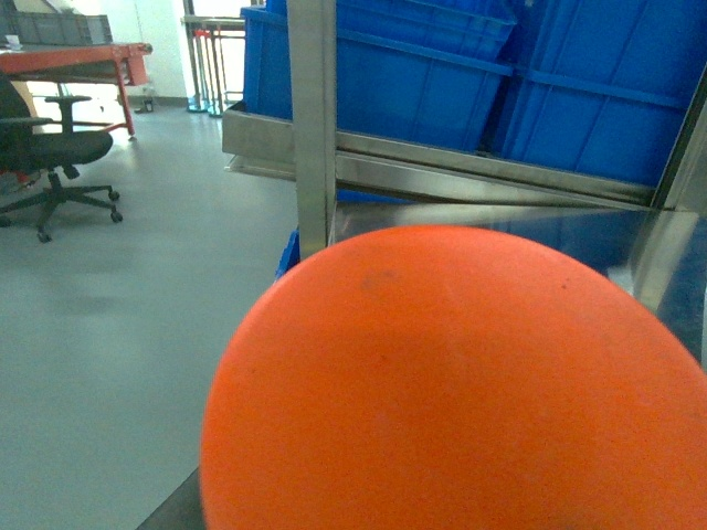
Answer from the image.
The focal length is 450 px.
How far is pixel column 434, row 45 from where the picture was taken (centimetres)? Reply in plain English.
76.9 centimeters, roughly.
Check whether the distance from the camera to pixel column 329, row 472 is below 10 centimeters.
Yes
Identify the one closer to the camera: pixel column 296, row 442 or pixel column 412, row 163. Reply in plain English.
Pixel column 296, row 442, it seems.
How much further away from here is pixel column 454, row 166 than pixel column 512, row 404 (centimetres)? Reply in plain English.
About 71.9 centimeters further away.
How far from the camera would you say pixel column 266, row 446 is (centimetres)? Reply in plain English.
Depth: 6.6 centimeters.
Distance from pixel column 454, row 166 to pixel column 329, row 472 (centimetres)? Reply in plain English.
Somewhere around 77.5 centimeters.
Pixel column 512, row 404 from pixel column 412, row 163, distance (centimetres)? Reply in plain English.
About 73.5 centimeters apart.
